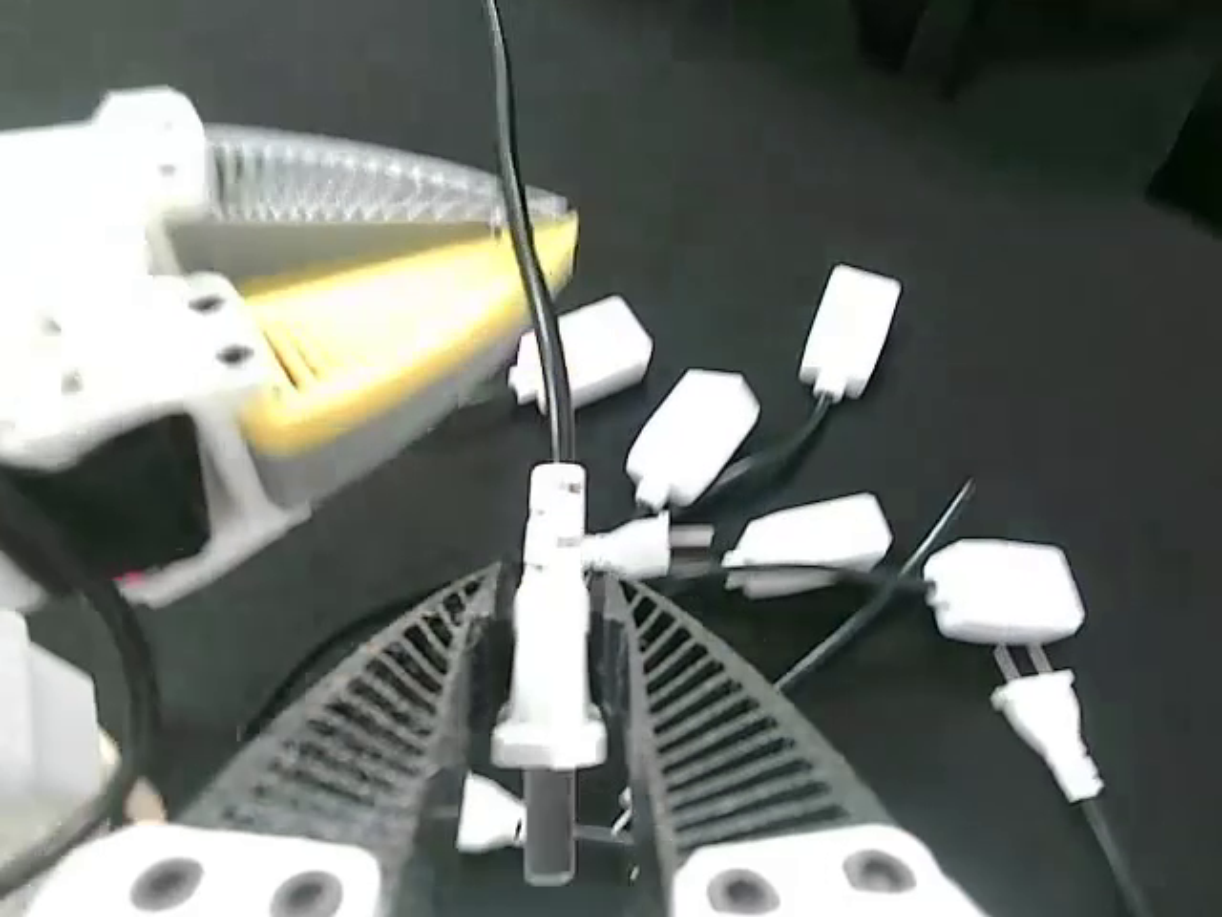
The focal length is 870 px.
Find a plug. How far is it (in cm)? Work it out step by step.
Location: (846, 339)
Opposite edges: (814, 323), (883, 346)
Size in pixels = √((883 - 814)² + (346 - 323)²) = 73 px
Real size ≈ 2.9 cm
Distance from the camera = focal length × real size / size in pixels = 870 × 2.9 / 73 = 34.6 cm
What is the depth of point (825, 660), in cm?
30.0
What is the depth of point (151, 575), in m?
0.134
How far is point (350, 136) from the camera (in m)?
0.411
